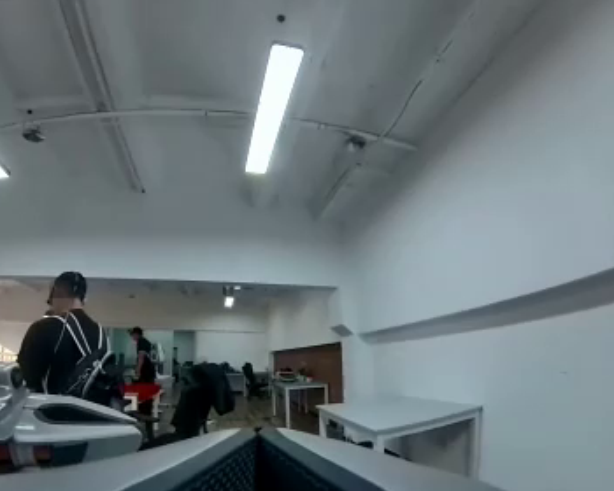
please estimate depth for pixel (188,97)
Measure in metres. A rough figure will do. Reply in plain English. The camera is 2.2 m from pixel (188,97).
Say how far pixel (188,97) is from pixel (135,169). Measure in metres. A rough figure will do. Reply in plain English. 1.2 m
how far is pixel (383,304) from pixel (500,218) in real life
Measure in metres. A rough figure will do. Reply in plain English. Roughly 1.6 m.
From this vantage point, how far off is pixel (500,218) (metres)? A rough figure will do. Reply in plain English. 1.7 m, roughly.
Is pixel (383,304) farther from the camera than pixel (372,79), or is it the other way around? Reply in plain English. Pixel (383,304) is farther.
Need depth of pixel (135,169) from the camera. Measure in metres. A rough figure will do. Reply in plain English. Around 2.8 m.
